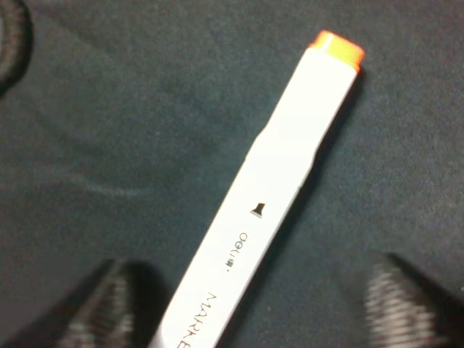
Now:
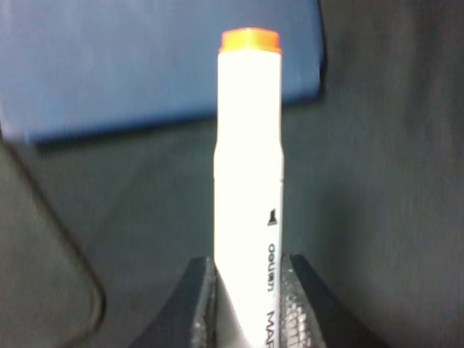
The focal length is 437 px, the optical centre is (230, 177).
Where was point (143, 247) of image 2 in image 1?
out of view
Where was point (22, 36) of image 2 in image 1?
out of view
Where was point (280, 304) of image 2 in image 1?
moved
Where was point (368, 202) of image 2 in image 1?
out of view
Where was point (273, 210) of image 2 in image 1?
moved
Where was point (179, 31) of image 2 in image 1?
out of view
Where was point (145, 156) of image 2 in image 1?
out of view
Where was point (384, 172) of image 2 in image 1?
out of view
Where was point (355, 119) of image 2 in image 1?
out of view
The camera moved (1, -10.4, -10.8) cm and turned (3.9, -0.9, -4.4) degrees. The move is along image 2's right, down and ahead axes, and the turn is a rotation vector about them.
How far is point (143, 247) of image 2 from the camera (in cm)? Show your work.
In image 1: out of view, so can't triangulate
Depth by eye ≈ 23.0 cm
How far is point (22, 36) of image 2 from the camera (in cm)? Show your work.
In image 1: out of view, so can't triangulate
Depth by eye ≈ 20.7 cm
